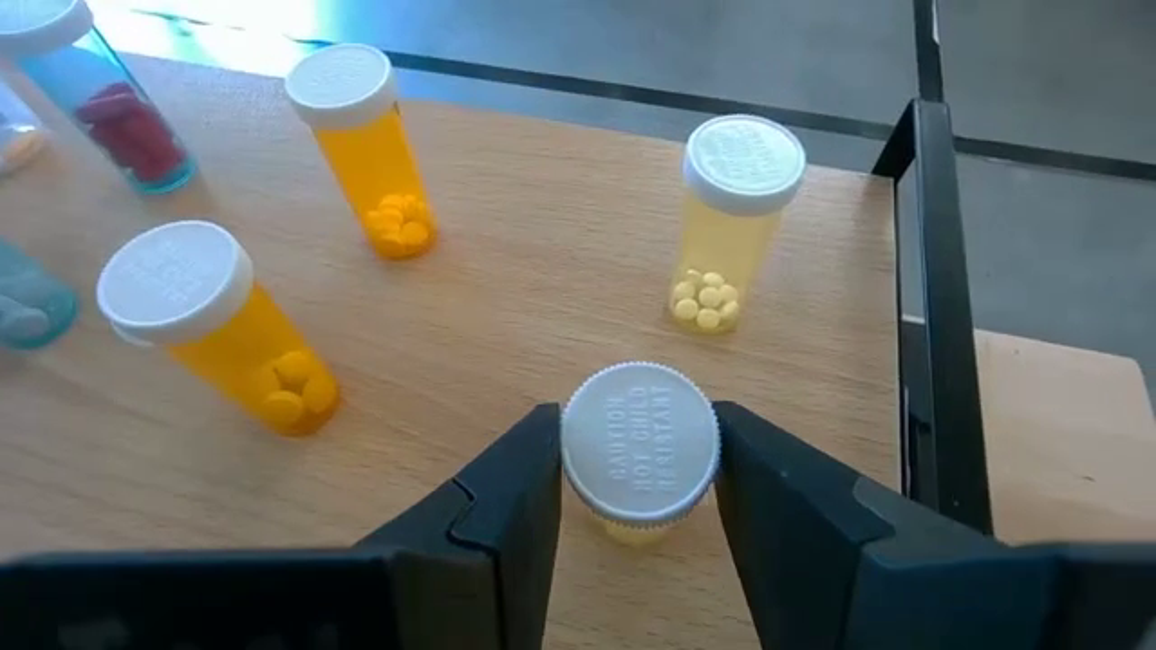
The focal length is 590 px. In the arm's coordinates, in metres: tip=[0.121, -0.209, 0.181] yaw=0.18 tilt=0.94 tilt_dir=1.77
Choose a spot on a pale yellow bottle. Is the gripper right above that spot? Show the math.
Pale yellow bottle: at (636, 434)
Going straight down, the gripper lands at: (646, 424)
Gap right in the picture ≈ -0.002 m
Gap up in the picture ≈ -0.008 m
Picture right, in the arm's axes = (cos(yaw), sin(yaw)) = (cos(0.18), sin(0.18)) = (0.984, 0.179)
Picture up, in the arm's axes = (-sin(yaw), cos(yaw)) = (-0.179, 0.984)
Move = gap right × picture right + gap up × picture up = -0.002 × (0.984, 0.179) + (-0.008) × (-0.179, 0.984) = (-0.001, -0.008) m
New position = tip + move = (0.121, -0.209) + (-0.001, -0.008) = (0.120, -0.217) m
Length of the move = √((-0.001)² + (-0.008)²) = 0.008 m
Lined up (within 0.02 m)? 0.008 < 0.02, so yes
